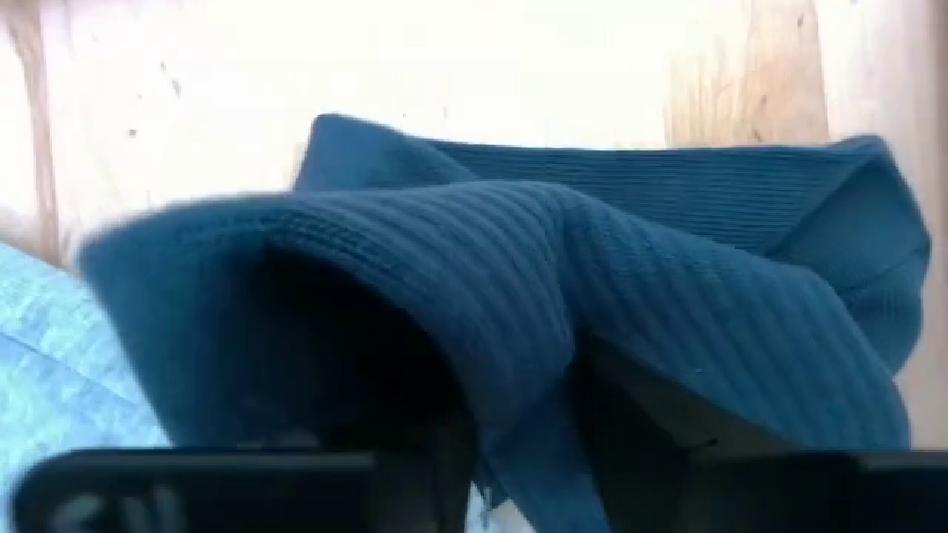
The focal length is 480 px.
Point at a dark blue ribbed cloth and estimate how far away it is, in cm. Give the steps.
Location: (732, 258)
Endpoints: (495, 481), (509, 147)
Size in pixels = √((509 − 495)² + (481 − 147)²) = 334 px
Actual size ≈ 7.6 cm
Distance = focal length × actual size ÷ size in pixels = 480 × 7.6 ÷ 334 = 10.9 cm
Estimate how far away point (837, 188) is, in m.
0.117
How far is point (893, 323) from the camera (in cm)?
11.5
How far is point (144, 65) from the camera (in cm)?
10.6
